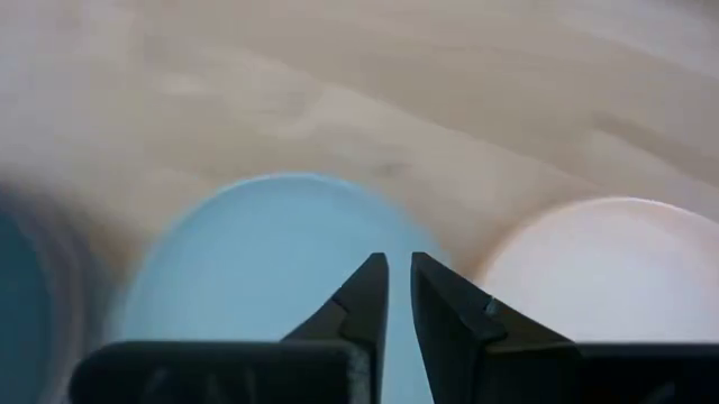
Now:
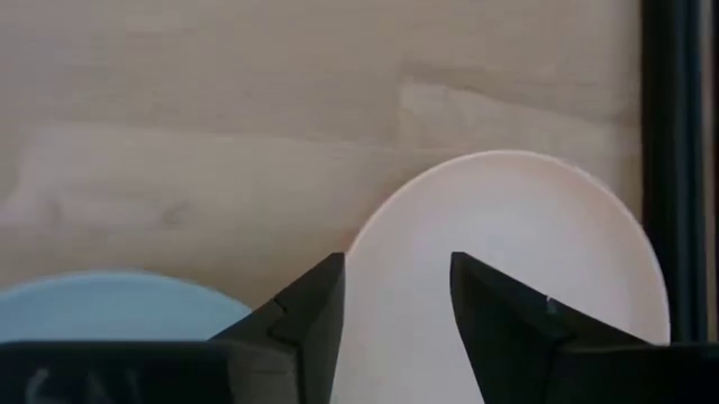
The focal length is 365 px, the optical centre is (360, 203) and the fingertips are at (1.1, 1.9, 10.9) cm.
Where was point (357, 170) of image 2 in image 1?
[532, 182]
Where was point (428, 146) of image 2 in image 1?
[597, 182]
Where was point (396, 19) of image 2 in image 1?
[602, 81]
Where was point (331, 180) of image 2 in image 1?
[510, 183]
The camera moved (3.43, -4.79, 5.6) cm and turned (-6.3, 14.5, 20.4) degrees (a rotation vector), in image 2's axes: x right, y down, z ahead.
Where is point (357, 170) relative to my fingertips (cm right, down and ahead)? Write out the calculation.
Match in image 1: (532, 182)
Lens distortion: small
With the camera's turn undone = (532, 182) rotated by (6.3, -14.5, -20.4) degrees = (410, 105)
Parallax in y = 105 - 170 = -65 px
Pixels from centre = 105 - 203 = -98 px
Depth = (focal length * move down - pixels from centre * move ahead) / parallax = (365 * (-4.79) - (-98) * 5.6) / (-65) = (-1748.35 - (-548.8)) / (-65) = -1199.55 / (-65) = 18.5 cm
Right of the camera = (x - centre x) * depth / focal length = (357 - 360) * 18.5 / 365 = -0.2 cm
Down from the camera = (y - centre y) * depth / focal length = (170 - 203) * 18.5 / 365 = -1.7 cm
From the fingertips = (right, down, depth) - fingertips = (-0.2, -1.7, 18.5) - (1.1, 1.9, 10.9) = (-1.3, -3.6, 7.6) cm
Would closing now pinch that exact spot? no
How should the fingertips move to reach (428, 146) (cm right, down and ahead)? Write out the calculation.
Match in image 1: (597, 182)
Lens distortion: small
With the camera's turn undone = (597, 182) rotated by (6.3, -14.5, -20.4) degrees = (461, 88)
Parallax in y = 88 - 146 = -58 px
Pixels from centre = 88 - 203 = -115 px
Depth = (focal length * move down - pixels from centre * move ahead) / parallax = (365 * (-4.79) - (-115) * 5.6) / (-58) = (-1748.35 - (-644)) / (-58) = -1104.35 / (-58) = 19.0 cm
Right of the camera = (x - centre x) * depth / focal length = (428 - 360) * 19.0 / 365 = 3.5 cm
Down from the camera = (y - centre y) * depth / focal length = (146 - 203) * 19.0 / 365 = -3.0 cm
From the fingertips = (right, down, depth) - fingertips = (3.5, -3.0, 19.0) - (1.1, 1.9, 10.9) = (2.4, -4.9, 8.1) cm
Would closing now pinch that exact spot? no
